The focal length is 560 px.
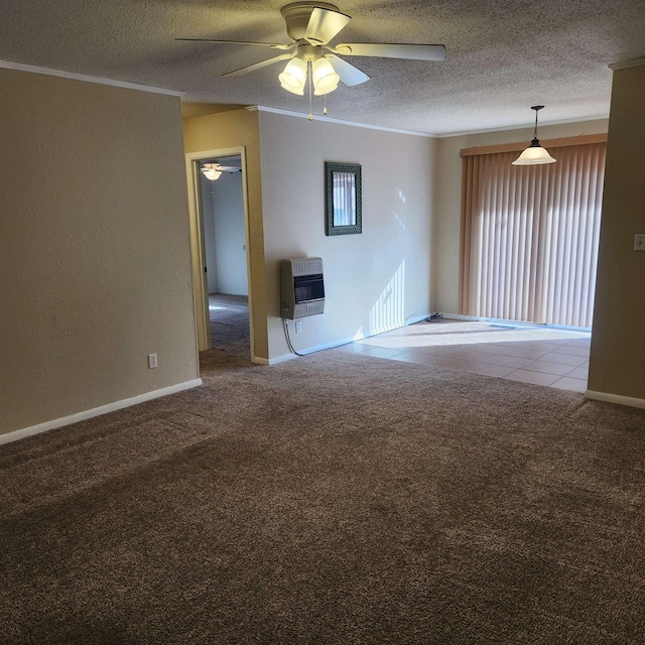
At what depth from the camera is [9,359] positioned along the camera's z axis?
3.44 meters

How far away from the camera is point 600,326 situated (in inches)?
158

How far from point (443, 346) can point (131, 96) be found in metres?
3.75

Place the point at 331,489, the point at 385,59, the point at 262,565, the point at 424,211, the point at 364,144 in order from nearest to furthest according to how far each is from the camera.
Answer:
the point at 262,565
the point at 331,489
the point at 385,59
the point at 364,144
the point at 424,211

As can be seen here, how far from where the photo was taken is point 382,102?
469 centimetres

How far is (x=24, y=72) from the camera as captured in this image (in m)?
3.35

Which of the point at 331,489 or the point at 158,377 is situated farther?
the point at 158,377

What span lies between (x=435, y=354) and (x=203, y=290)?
2.48m

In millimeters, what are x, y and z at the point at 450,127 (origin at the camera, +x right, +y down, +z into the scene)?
(1466, -2225, 6336)

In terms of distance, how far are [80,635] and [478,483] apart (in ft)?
6.24

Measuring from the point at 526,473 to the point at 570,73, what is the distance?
2.75 m

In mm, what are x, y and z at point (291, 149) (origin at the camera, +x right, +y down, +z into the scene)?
(-283, -1593, 5117)

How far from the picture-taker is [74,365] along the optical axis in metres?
3.76

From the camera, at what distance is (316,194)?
5422 mm

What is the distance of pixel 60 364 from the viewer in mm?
3688

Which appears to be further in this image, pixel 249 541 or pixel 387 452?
pixel 387 452

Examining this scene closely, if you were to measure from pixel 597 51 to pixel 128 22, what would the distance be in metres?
2.66

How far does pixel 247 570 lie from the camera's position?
2.19 m

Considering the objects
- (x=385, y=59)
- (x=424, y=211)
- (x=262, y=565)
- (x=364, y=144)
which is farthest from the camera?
(x=424, y=211)

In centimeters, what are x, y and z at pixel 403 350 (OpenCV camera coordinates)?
(83, 28, 568)

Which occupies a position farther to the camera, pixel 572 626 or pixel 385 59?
pixel 385 59

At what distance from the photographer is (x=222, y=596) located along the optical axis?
2.05 m

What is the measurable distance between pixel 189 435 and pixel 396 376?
191cm
